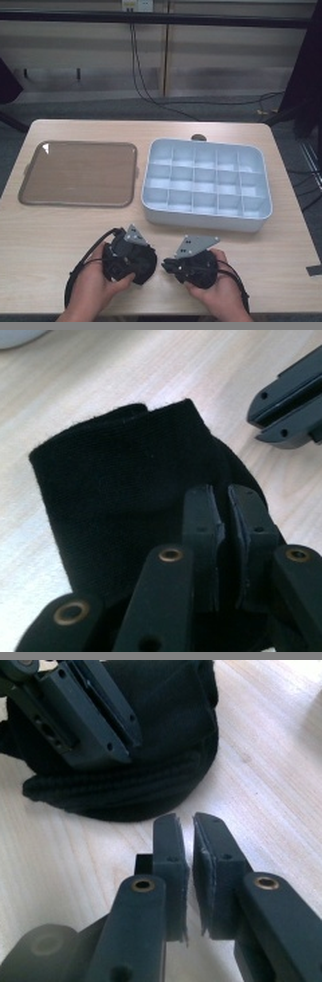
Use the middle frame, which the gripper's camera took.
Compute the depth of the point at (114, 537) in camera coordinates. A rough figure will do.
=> 0.10 meters
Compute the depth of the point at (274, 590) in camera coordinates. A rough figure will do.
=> 0.07 meters
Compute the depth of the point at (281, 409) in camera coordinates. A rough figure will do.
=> 0.11 meters
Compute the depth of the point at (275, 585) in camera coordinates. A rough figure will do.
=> 0.07 meters
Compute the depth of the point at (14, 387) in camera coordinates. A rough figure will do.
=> 0.14 meters
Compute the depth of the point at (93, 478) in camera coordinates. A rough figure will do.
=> 0.10 meters
